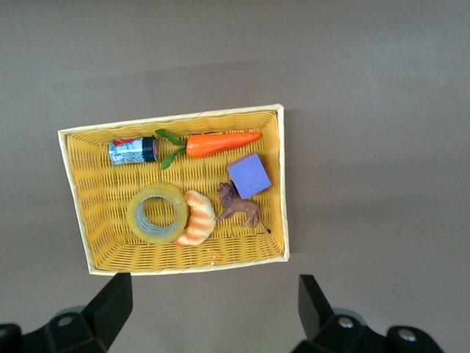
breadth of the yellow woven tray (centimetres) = 38.5
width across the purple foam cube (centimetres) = 5.8
